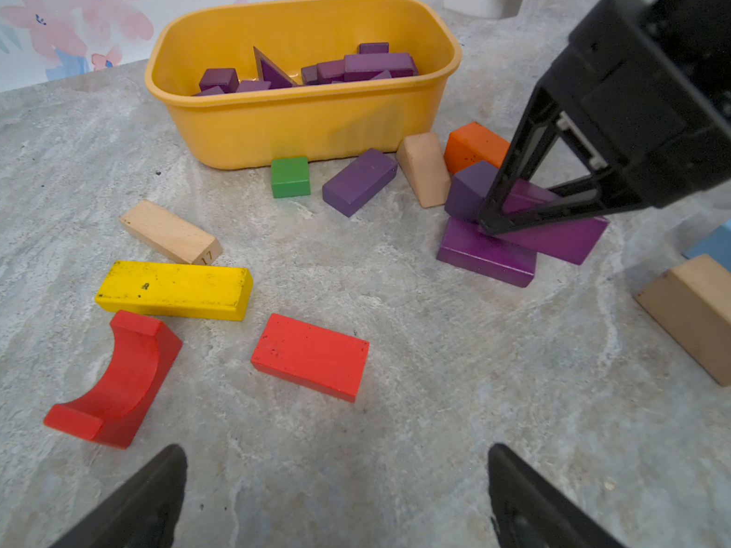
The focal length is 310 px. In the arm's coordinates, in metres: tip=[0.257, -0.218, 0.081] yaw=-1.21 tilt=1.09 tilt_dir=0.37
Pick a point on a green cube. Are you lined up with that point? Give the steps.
Green cube: pixel (290, 175)
Where the gripper would land if lowered straight down: (342, 478)
Error right in the picture ≈ -0.039 m
Error up in the picture ≈ 0.193 m
Picture right, in the arm's axes = (cos(yaw), sin(yaw)) = (cos(-1.21), sin(-1.21)) = (0.353, -0.936)
Picture up, in the arm's axes = (-sin(yaw), cos(yaw)) = (0.936, 0.353)
Move = error right * picture right + error up * picture up = -0.039 * (0.353, -0.936) + 0.193 * (0.936, 0.353) = (0.167, 0.105) m
Target = tip + move = (0.257, -0.218) + (0.167, 0.105) = (0.424, -0.113) m
Distance to move = sqrt(0.167^2 + 0.105^2) = 0.197 m
Lined up (within 0.02 m)? 0.197 >= 0.02, so no
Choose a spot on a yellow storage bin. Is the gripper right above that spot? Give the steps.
Yellow storage bin: pixel (330, 121)
Where the gripper would land if lowered straight down: (342, 478)
Error right in the picture ≈ -0.006 m
Error up in the picture ≈ 0.217 m
Picture right, in the arm's axes = (cos(yaw), sin(yaw)) = (cos(-1.21), sin(-1.21)) = (0.353, -0.936)
Picture up, in the arm's axes = (-sin(yaw), cos(yaw)) = (0.936, 0.353)
Move = error right * picture right + error up * picture up = -0.006 * (0.353, -0.936) + 0.217 * (0.936, 0.353) = (0.201, 0.082) m
Target = tip + move = (0.257, -0.218) + (0.201, 0.082) = (0.458, -0.136) m
Distance to move = sqrt(0.201^2 + 0.082^2) = 0.217 m
Lined up (within 0.02 m)? 0.217 >= 0.02, so no
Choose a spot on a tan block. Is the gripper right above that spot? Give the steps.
Tan block: pixel (699, 309)
Where the gripper would land if lowered straight down: (342, 478)
Error right in the picture ≈ 0.195 m
Error up in the picture ≈ 0.071 m
Picture right, in the arm's axes = (cos(yaw), sin(yaw)) = (cos(-1.21), sin(-1.21)) = (0.353, -0.936)
Picture up, in the arm's axes = (-sin(yaw), cos(yaw)) = (0.936, 0.353)
Move = error right * picture right + error up * picture up = 0.195 * (0.353, -0.936) + 0.071 * (0.936, 0.353) = (0.135, -0.157) m
Target = tip + move = (0.257, -0.218) + (0.135, -0.157) = (0.392, -0.375) m
Distance to move = sqrt(0.135^2 + (-0.157)^2) = 0.207 m
Lined up (within 0.02 m)? 0.207 >= 0.02, so no
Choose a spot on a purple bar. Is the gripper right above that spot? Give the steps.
Purple bar: pixel (370, 171)
Where the gripper would land if lowered straight down: (342, 478)
Error right in the picture ≈ 0.025 m
Error up in the picture ≈ 0.194 m
Picture right, in the arm's axes = (cos(yaw), sin(yaw)) = (cos(-1.21), sin(-1.21)) = (0.353, -0.936)
Picture up, in the arm's axes = (-sin(yaw), cos(yaw)) = (0.936, 0.353)
Move = error right * picture right + error up * picture up = 0.025 * (0.353, -0.936) + 0.194 * (0.936, 0.353) = (0.190, 0.045) m
Target = tip + move = (0.257, -0.218) + (0.190, 0.045) = (0.447, -0.173) m
Distance to move = sqrt(0.190^2 + 0.045^2) = 0.195 m
Lined up (within 0.02 m)? 0.195 >= 0.02, so no
